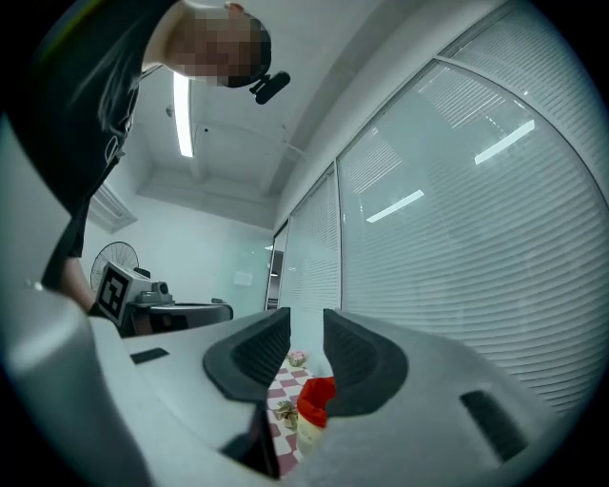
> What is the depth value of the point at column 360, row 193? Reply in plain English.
The distance from the camera to the point at column 360, row 193 is 82.4cm.
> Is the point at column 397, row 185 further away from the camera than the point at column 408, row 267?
yes
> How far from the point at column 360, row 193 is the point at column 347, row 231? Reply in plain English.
As the crow flies, the point at column 347, row 231 to the point at column 360, row 193 is 24.9cm.
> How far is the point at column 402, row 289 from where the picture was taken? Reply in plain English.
In this image, the depth of the point at column 402, row 289 is roughly 47.4cm.
